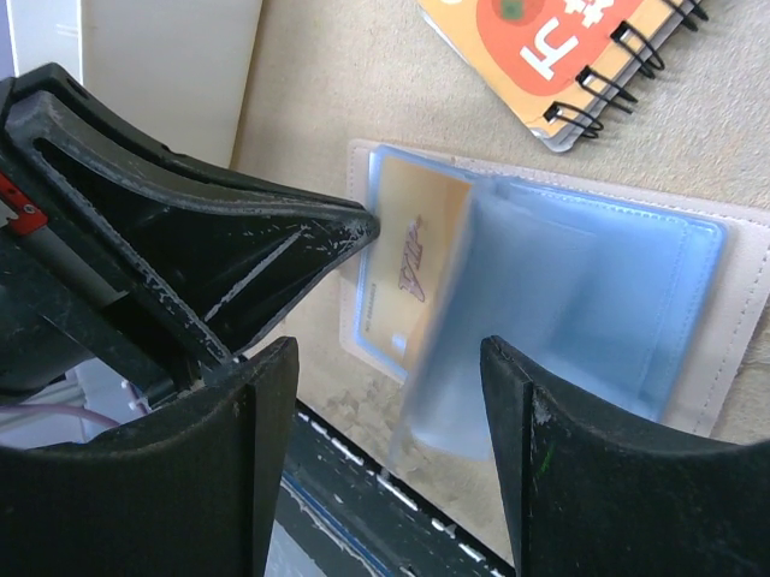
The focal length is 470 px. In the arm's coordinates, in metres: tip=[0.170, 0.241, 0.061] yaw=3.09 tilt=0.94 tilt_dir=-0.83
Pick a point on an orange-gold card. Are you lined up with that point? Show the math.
Orange-gold card: at (418, 197)
Going straight down, the gripper lands at: (474, 311)
Offset right in the picture ≈ -0.030 m
Offset up in the picture ≈ 0.041 m
Picture right, in the arm's axes = (cos(yaw), sin(yaw)) = (cos(3.09), sin(3.09)) = (-0.999, 0.052)
Picture up, in the arm's axes = (-sin(yaw), cos(yaw)) = (-0.052, -0.999)
Move = offset right × picture right + offset up × picture up = -0.030 × (-0.999, 0.052) + 0.041 × (-0.052, -0.999) = (0.028, -0.043) m
Target = tip + move = (0.170, 0.241) + (0.028, -0.043) = (0.198, 0.198) m
Distance to move = √(0.028² + (-0.043)²) = 0.051 m
Lined up (within 0.02 m)? 0.051 ≥ 0.02, so no
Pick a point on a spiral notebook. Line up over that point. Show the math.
Spiral notebook: at (560, 59)
Going straight down, the gripper lands at: (474, 311)
Offset right in the picture ≈ 0.031 m
Offset up in the picture ≈ 0.084 m
Picture right, in the arm's axes = (cos(yaw), sin(yaw)) = (cos(3.09), sin(3.09)) = (-0.999, 0.052)
Picture up, in the arm's axes = (-sin(yaw), cos(yaw)) = (-0.052, -0.999)
Move = offset right × picture right + offset up × picture up = 0.031 × (-0.999, 0.052) + 0.084 × (-0.052, -0.999) = (-0.035, -0.082) m
Target = tip + move = (0.170, 0.241) + (-0.035, -0.082) = (0.135, 0.159) m
Distance to move = √((-0.035)² + (-0.082)²) = 0.089 m
Lined up before moving (within 0.02 m)? 0.089 ≥ 0.02, so no
